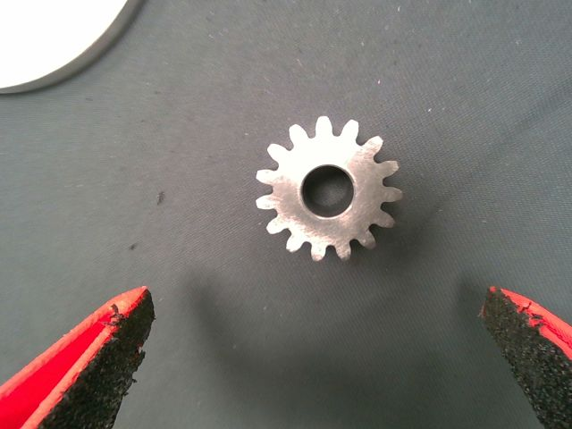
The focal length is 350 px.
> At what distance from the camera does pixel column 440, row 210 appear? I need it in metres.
0.118 m
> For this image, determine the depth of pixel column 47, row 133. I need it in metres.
0.127 m
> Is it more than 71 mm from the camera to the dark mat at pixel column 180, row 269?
yes
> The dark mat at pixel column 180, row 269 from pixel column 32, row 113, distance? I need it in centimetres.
7.9 cm
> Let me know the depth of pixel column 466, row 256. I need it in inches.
4.7 in
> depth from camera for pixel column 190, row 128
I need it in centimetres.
12.2 cm
